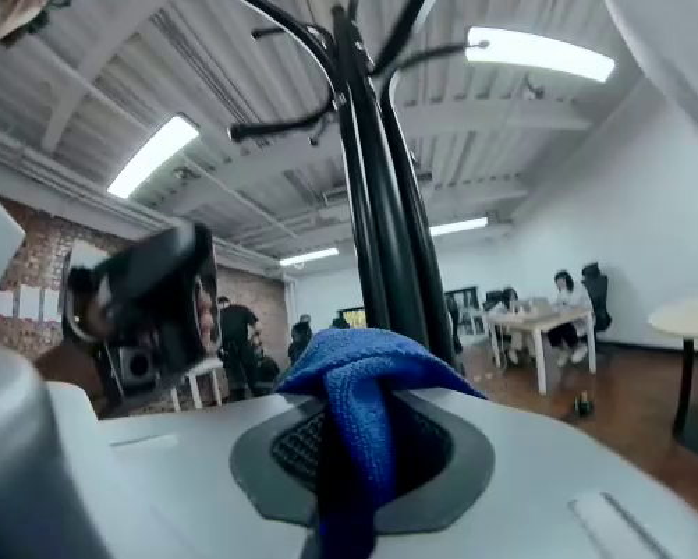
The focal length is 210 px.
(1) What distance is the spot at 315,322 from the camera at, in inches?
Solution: ~214.2 inches.
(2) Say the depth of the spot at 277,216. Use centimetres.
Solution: ~346.9 centimetres.
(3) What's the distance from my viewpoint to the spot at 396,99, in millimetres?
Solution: ~1543 millimetres.
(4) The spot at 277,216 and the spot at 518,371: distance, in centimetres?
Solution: ~439.7 centimetres.
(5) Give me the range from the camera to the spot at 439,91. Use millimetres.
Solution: ~1419 millimetres.
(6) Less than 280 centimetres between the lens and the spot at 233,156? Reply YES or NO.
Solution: YES.
